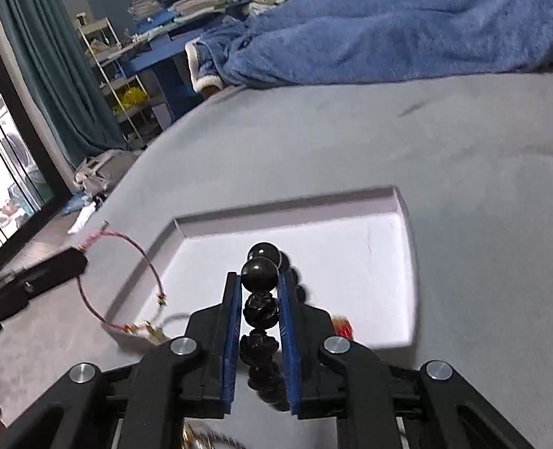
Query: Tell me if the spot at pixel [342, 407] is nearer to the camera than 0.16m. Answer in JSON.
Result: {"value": true}
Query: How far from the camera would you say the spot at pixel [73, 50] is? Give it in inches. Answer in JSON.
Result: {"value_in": 63.5}
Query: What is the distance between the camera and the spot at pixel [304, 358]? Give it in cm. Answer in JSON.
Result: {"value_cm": 7.9}
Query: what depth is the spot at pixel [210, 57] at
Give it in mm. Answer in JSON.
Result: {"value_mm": 1002}
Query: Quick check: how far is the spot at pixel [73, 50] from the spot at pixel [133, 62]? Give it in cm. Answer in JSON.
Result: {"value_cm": 57.4}
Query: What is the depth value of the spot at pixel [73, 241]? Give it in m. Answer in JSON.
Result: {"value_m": 0.547}
